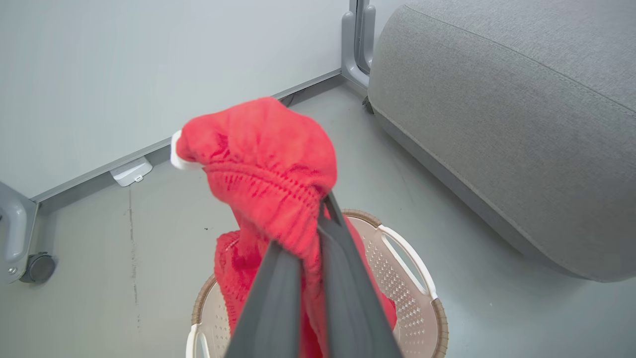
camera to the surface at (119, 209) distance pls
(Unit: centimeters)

Estimated at 59.9 cm.

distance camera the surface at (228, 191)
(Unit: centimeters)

Around 8.6 cm.

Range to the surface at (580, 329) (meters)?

Its depth is about 0.383 m.

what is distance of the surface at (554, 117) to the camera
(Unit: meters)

Roughly 0.281 m from the viewpoint.

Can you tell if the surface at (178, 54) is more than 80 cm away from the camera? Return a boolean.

False

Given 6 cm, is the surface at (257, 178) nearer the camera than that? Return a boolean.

False

